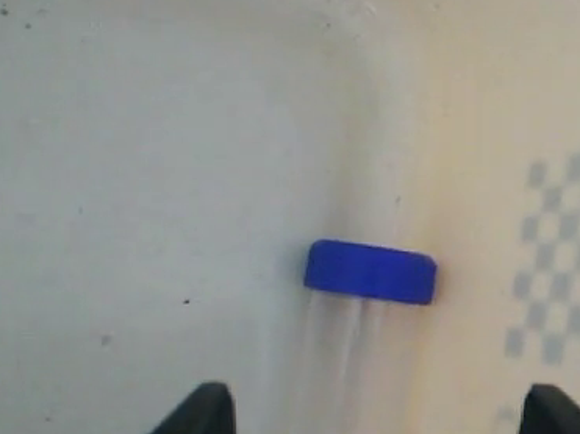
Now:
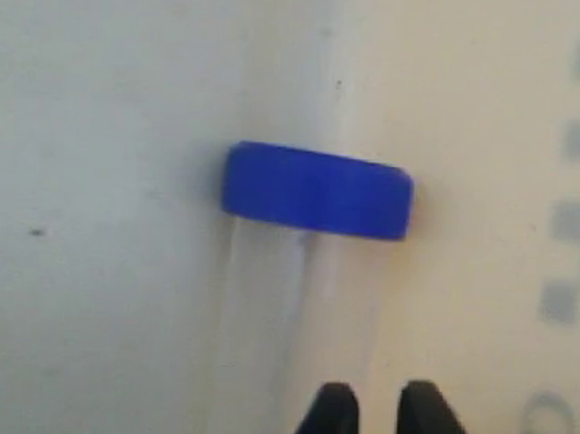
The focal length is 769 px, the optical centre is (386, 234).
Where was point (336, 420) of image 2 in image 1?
on the gripper
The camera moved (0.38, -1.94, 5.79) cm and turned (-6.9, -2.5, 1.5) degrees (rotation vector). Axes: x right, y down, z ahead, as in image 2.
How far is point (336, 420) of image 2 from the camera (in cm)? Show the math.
Same point in image 1: it moves with the camera, so can't triangulate
Depth: about 10.1 cm
